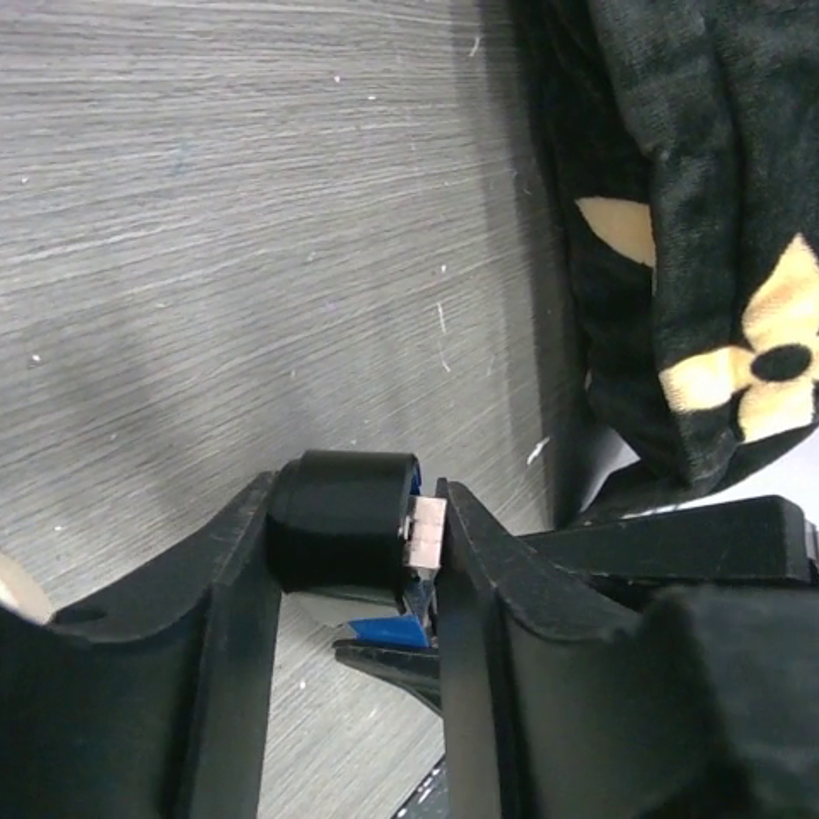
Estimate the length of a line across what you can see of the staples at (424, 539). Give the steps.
Real size ≈ 1.4 cm
Endpoints: (421, 572), (429, 497)
Size in the image = √((429 - 421)² + (572 - 497)²) = 75 px
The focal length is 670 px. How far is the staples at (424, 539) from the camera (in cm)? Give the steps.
Distance from the camera = focal length × real size / size in the image = 670 × 1.4 / 75 = 12.5 cm
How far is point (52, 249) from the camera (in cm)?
19.3
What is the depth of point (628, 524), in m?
0.191
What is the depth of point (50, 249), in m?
0.193
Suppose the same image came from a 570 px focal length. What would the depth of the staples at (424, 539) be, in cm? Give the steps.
Distance from the camera = focal length × real size / size in the image = 570 × 1.4 / 75 = 10.6 cm
